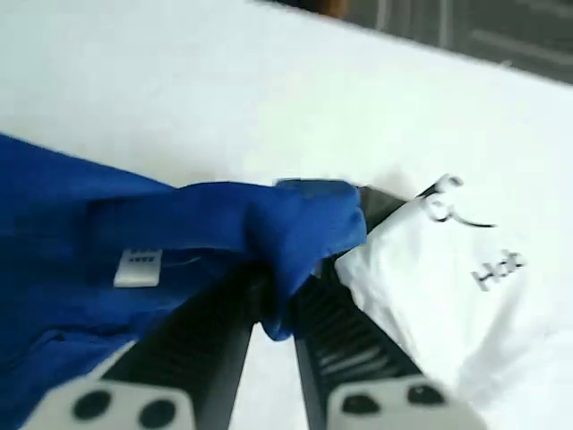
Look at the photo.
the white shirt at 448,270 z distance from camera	12.4 inches
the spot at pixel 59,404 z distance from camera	2.8 inches
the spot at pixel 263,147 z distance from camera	15.5 inches
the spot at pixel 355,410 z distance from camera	2.9 inches
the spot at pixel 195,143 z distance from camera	15.0 inches
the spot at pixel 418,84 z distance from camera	17.6 inches
